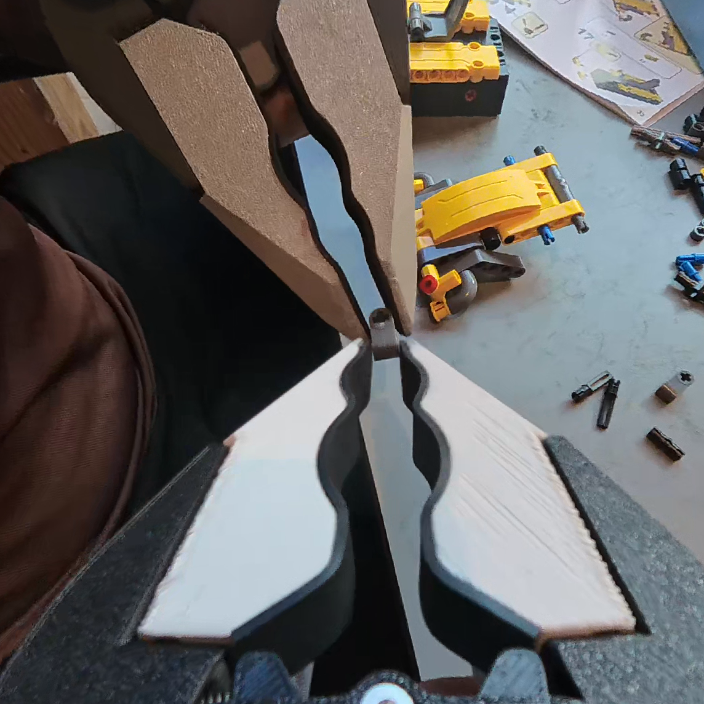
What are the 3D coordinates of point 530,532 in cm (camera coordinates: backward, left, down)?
(-7.3, -2.8, 2.9)

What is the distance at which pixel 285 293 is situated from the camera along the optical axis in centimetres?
41.3

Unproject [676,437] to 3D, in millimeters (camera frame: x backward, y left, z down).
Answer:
(-201, -141, 38)

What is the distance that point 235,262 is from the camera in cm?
41.0

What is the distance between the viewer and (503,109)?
0.32m

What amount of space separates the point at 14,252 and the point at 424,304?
0.686ft

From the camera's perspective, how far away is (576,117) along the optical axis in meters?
0.31

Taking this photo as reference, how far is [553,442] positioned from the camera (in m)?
0.09

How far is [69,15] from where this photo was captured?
0.14 m

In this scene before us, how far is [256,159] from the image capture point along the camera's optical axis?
0.14 m

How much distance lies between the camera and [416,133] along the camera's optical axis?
30.5 cm

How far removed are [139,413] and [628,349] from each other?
283 mm

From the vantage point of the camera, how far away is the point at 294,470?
89 millimetres

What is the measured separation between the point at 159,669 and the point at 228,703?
0.01 metres

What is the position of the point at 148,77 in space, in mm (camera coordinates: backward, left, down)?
(-141, 51, -69)
